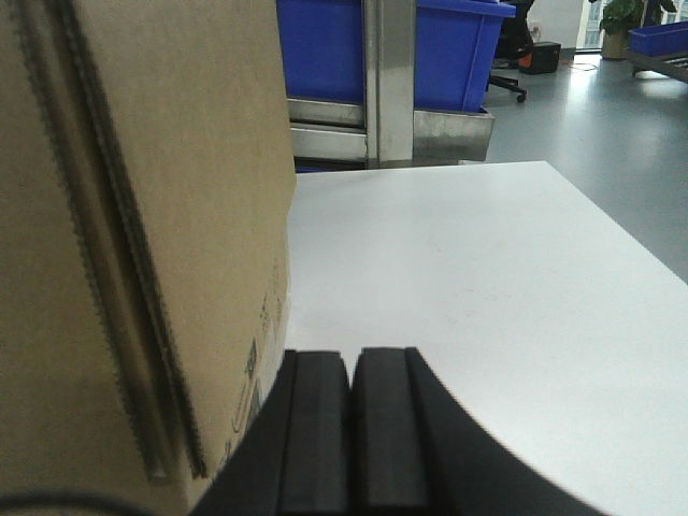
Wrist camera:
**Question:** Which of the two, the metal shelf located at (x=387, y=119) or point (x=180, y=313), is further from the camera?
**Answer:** metal shelf located at (x=387, y=119)

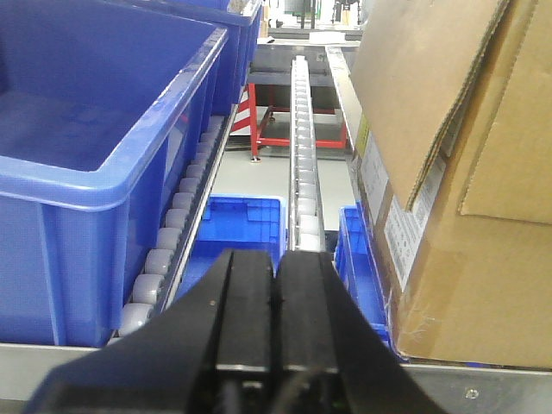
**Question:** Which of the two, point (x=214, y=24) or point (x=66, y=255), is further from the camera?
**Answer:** point (x=214, y=24)

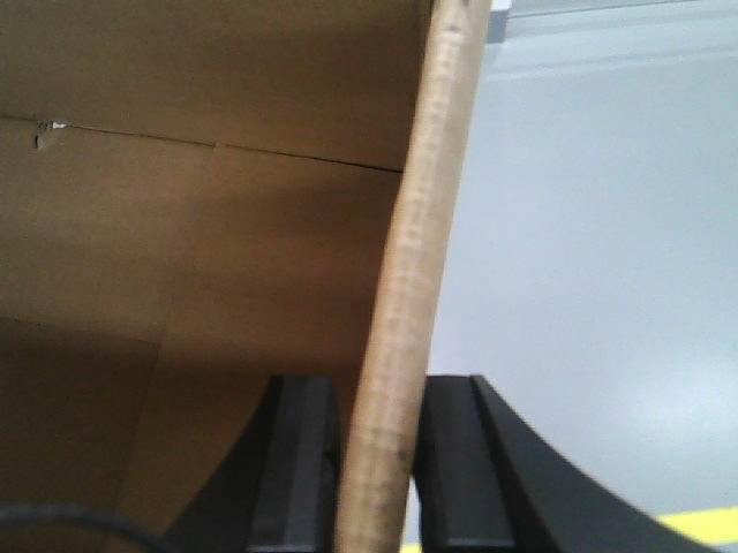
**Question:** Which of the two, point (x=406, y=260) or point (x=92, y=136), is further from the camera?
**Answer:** point (x=92, y=136)

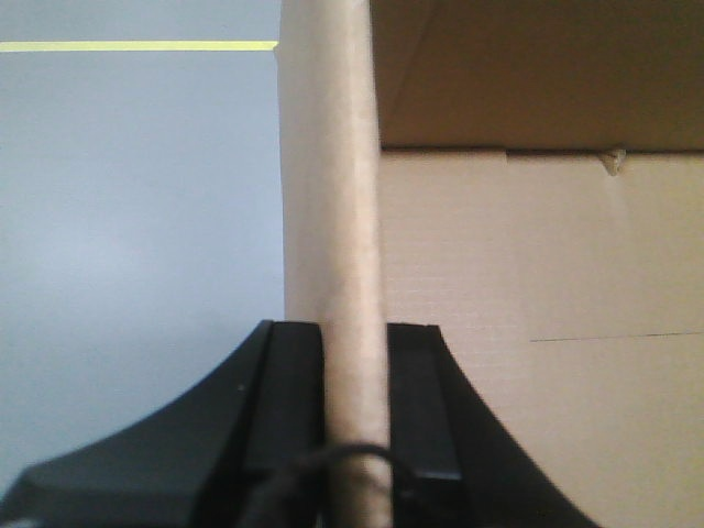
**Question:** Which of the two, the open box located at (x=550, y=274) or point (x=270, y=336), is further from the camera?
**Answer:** open box located at (x=550, y=274)

